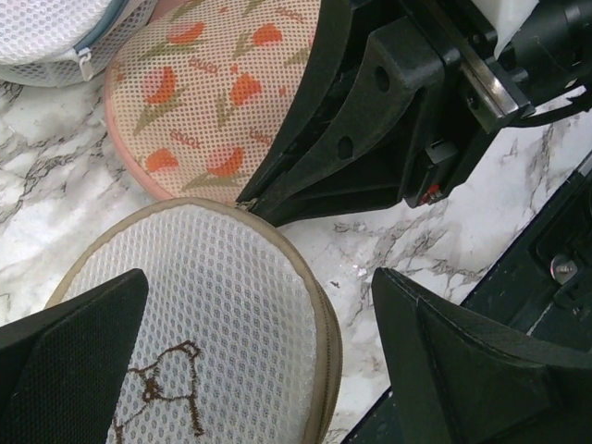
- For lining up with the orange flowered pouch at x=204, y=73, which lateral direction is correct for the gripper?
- left
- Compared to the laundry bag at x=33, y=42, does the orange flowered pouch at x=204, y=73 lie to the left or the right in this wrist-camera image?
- right
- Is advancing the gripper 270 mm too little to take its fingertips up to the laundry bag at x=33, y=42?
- no
